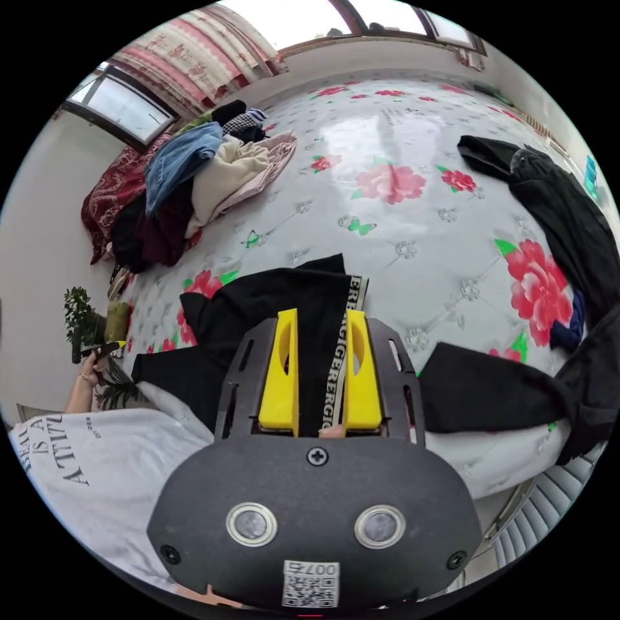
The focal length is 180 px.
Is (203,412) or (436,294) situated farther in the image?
(203,412)

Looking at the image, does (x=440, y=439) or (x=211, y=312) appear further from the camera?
(x=211, y=312)

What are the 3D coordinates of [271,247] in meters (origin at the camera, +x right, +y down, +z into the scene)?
(-0.099, -0.170, 0.420)

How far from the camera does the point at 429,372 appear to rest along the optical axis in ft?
0.791

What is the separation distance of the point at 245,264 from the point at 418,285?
400 mm

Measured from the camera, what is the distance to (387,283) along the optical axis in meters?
0.304

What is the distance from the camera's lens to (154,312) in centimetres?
63.3

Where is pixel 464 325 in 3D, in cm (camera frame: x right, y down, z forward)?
(25.5, 1.5, 24.0)

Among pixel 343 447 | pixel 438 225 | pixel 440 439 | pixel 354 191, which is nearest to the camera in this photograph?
pixel 343 447

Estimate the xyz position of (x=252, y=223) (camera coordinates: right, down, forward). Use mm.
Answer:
(-172, -271, 471)

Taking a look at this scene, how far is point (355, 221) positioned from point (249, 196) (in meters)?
0.342

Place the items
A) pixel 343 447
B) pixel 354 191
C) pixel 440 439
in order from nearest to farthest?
pixel 343 447 < pixel 440 439 < pixel 354 191

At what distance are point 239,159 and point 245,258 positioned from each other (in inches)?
14.15

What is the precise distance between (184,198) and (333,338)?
674 mm

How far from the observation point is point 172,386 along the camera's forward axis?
1.528 ft

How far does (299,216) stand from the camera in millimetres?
411

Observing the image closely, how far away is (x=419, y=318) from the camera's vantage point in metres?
0.272

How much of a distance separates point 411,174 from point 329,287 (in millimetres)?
370

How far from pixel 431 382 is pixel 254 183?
653 millimetres

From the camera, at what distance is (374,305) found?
0.305m

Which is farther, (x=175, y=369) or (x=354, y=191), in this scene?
(x=175, y=369)

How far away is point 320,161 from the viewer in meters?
0.440

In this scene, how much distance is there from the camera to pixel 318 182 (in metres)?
0.418
